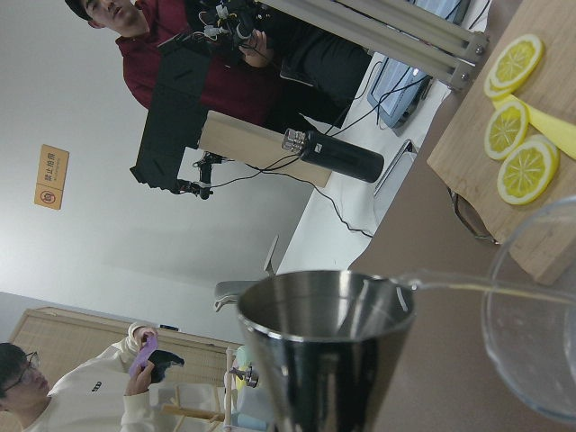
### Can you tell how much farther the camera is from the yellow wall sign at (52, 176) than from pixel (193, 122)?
~1.36 m

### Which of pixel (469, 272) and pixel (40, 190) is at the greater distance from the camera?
pixel (40, 190)

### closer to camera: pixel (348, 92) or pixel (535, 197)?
pixel (535, 197)

